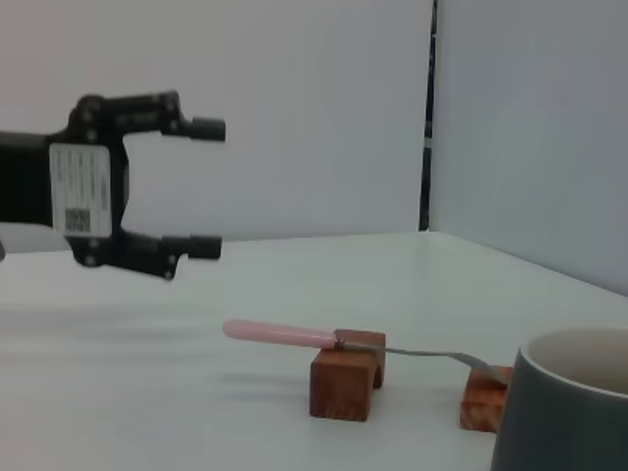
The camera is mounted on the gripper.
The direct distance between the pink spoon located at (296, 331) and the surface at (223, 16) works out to forty-three centimetres.
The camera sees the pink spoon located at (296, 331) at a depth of forty-nine centimetres.
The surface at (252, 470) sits forty-one centimetres from the camera.
